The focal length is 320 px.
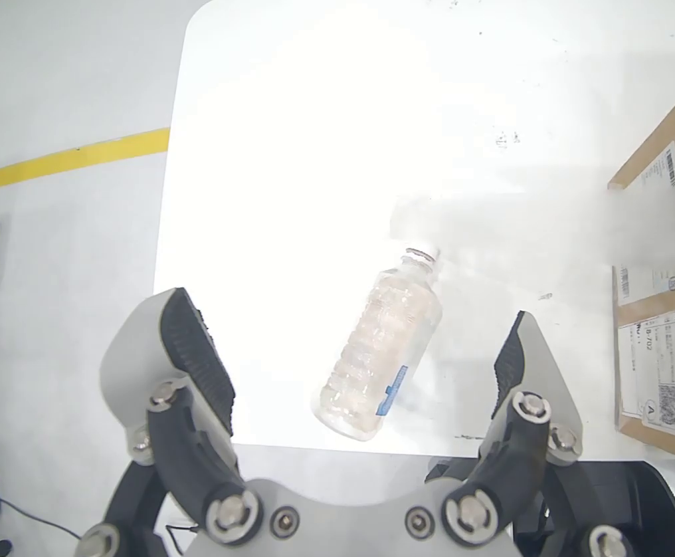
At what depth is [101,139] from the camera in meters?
1.33

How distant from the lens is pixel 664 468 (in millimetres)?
240

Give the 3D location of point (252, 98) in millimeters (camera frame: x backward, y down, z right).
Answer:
(-409, -223, -105)

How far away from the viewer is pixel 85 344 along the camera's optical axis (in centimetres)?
115.7

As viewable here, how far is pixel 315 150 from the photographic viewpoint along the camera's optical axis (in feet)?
1.23

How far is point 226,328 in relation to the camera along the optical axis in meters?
0.36

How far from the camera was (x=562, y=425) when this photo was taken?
0.08m

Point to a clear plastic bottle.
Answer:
(381, 351)

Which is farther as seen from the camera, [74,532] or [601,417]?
[74,532]

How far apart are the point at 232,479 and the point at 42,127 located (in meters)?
2.03

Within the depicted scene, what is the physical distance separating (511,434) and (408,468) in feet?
2.92

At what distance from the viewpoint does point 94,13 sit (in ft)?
5.00

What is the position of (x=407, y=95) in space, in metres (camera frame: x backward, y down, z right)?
(-0.361, -0.205, 0.079)

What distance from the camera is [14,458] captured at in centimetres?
114.0

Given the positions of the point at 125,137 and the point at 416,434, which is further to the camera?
the point at 125,137

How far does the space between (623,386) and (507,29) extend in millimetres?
392

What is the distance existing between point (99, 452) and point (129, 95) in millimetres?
1385

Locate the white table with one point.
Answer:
[314, 111]

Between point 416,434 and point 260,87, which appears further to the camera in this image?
point 260,87
